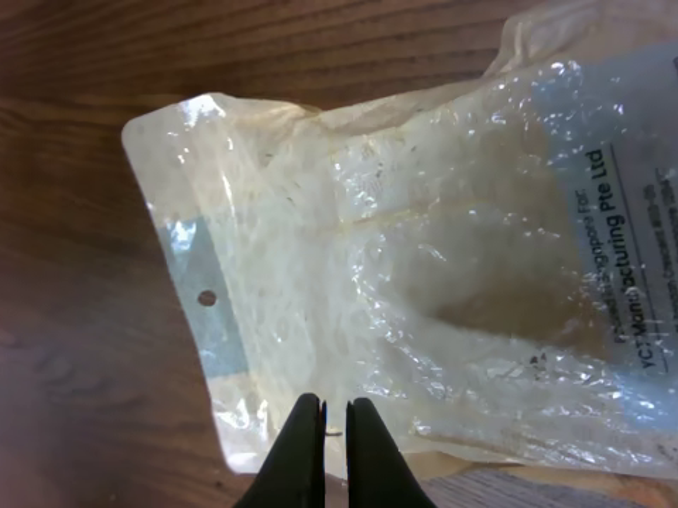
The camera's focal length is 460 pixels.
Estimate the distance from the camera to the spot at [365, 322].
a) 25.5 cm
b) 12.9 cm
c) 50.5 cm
b)

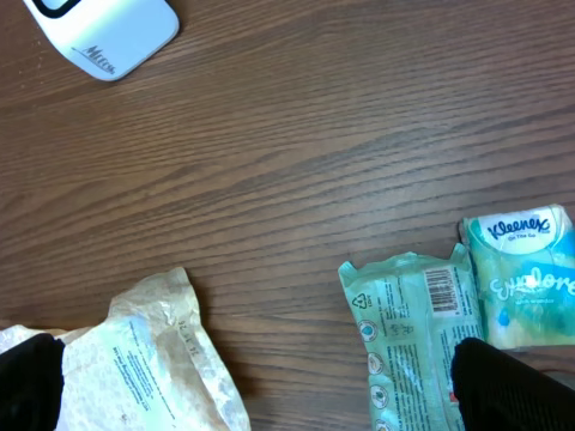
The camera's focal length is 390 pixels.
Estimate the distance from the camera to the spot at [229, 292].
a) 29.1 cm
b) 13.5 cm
a)

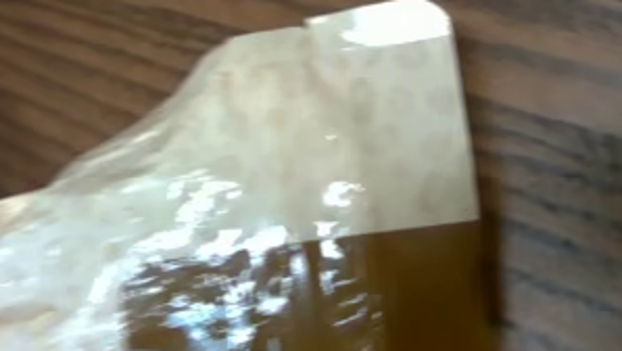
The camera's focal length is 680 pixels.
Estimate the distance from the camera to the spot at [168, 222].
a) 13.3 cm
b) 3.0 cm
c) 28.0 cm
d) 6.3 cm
a)

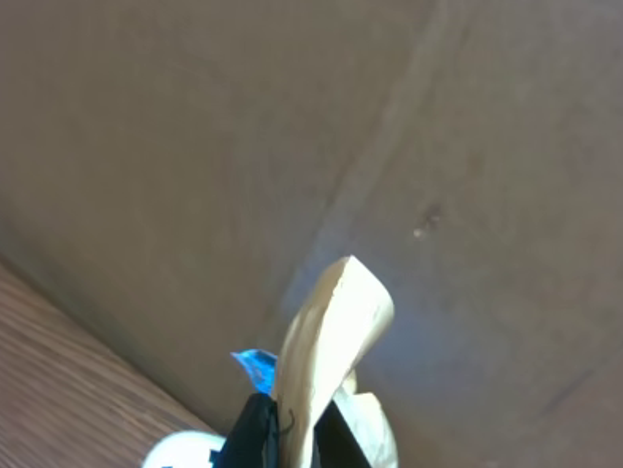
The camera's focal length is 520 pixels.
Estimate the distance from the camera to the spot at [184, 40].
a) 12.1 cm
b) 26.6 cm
b)

